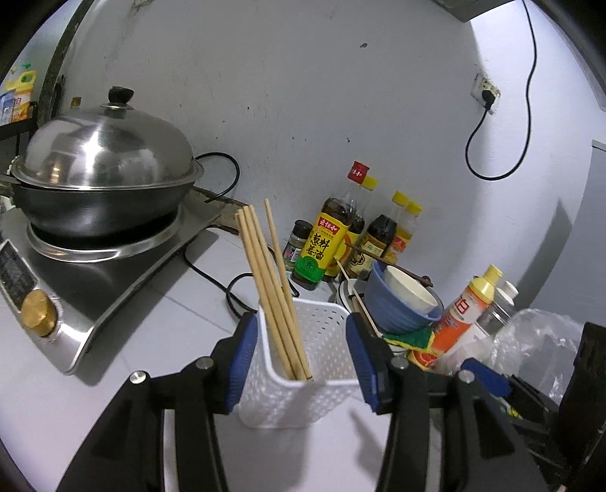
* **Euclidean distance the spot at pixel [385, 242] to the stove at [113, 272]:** 47cm.
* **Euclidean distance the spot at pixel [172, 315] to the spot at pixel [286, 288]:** 18cm.
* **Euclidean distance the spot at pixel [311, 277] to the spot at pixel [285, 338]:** 25cm.
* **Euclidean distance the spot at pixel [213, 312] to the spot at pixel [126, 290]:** 15cm.
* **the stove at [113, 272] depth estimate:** 19cm.
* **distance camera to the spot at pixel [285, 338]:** 21cm.
